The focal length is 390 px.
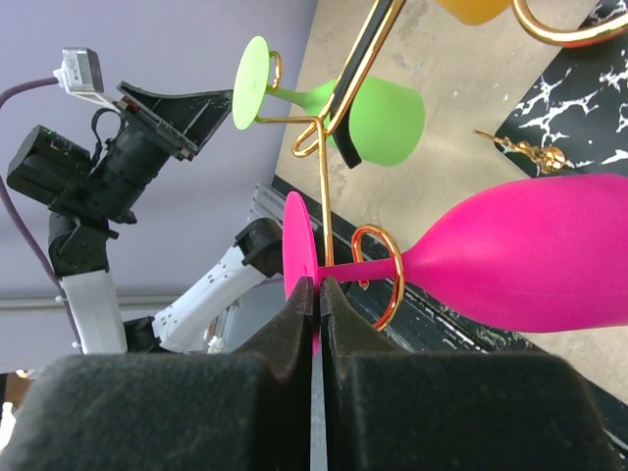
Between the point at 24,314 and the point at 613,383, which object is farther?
the point at 24,314

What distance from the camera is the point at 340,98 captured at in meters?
0.221

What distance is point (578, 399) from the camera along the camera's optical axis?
0.105 ft

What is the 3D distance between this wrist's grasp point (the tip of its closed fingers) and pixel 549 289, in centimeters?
9.5

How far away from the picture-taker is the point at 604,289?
0.154 m

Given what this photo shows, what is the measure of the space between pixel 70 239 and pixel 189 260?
0.464 meters

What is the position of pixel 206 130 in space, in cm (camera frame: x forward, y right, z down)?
(42.9, -12.7, -12.3)

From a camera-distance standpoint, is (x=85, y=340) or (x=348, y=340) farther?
(x=85, y=340)

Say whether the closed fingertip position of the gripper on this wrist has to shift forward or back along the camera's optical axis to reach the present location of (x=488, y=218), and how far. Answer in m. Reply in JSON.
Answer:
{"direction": "forward", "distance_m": 0.019}

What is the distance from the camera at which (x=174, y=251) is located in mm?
865

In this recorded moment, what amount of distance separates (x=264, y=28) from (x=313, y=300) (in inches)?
31.17

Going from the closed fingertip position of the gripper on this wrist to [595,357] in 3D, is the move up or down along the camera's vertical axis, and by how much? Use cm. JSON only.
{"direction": "down", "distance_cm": 9.2}

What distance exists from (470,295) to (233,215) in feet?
2.585

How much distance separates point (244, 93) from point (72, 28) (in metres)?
0.493

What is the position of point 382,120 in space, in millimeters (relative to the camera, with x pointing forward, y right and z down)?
(350, 56, -110)

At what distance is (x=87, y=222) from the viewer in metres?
0.439

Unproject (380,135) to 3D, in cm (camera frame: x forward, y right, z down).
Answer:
(35.6, 5.5, -9.7)

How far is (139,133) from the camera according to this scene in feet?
1.383

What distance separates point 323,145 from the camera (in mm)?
226

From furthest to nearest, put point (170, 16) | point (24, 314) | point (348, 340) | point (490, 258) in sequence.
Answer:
1. point (24, 314)
2. point (170, 16)
3. point (490, 258)
4. point (348, 340)

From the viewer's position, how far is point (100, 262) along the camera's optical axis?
1.552ft

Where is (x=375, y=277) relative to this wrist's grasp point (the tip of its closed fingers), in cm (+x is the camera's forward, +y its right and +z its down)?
(2.4, 2.6, 0.1)

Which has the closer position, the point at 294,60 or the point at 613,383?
the point at 613,383

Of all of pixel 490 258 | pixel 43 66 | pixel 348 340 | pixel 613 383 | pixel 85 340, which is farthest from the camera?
pixel 43 66

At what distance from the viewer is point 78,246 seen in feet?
1.455

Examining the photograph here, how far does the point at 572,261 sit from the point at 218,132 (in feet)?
2.498

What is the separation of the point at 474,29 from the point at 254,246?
414 millimetres
